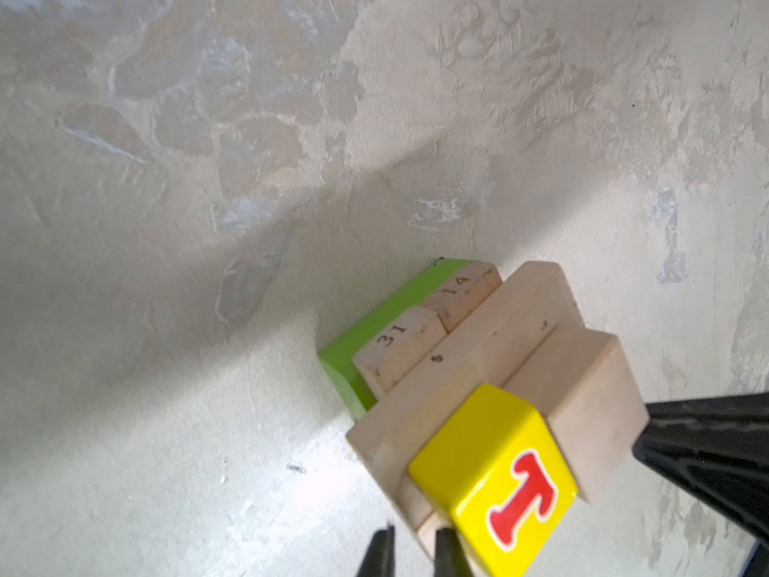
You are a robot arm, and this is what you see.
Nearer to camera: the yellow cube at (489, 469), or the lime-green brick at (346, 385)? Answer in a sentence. When the yellow cube at (489, 469) and the lime-green brick at (346, 385) are compared by distance to the camera, the closer is the yellow cube.
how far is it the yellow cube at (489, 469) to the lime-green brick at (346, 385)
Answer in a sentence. The segment joining the yellow cube at (489, 469) and the lime-green brick at (346, 385) has a length of 57 mm.
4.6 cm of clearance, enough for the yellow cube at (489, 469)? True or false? true
